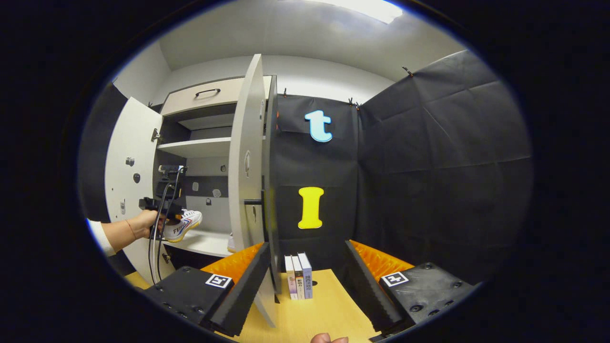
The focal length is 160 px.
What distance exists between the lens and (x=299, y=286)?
48.0 centimetres

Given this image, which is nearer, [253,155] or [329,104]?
[253,155]

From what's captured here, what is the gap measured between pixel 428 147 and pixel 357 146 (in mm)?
608

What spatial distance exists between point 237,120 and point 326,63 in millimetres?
1815

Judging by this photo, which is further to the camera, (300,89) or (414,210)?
(300,89)

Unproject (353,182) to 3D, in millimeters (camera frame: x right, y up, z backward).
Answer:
(341, -57, -1060)

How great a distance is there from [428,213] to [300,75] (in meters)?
1.624

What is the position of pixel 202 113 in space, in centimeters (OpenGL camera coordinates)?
(-42.9, 28.8, -47.8)

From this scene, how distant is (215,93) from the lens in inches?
16.99

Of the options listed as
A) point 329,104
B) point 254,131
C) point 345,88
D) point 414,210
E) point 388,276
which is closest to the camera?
point 388,276

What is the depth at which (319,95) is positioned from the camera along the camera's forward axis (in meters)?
1.158

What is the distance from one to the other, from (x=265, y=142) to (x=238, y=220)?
1.068ft

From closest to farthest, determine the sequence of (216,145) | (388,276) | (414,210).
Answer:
(388,276)
(216,145)
(414,210)

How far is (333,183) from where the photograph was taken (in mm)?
1036

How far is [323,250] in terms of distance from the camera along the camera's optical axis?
3.204 feet

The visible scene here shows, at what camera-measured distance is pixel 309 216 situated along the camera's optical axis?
0.988m

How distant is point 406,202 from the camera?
0.643 metres

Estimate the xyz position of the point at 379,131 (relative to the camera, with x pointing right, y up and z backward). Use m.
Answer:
(0.473, 0.322, -0.874)

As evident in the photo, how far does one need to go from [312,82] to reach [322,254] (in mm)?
1700

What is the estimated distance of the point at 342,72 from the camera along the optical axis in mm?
1341

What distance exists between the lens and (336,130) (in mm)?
1084

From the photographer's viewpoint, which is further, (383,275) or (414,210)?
(414,210)

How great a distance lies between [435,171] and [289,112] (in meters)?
1.005
